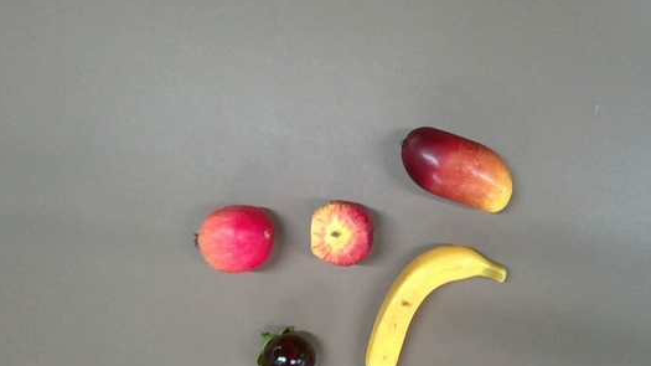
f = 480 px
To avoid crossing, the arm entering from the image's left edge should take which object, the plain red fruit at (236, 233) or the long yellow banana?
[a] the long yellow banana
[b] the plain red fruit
b

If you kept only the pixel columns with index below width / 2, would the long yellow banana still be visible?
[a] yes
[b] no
b

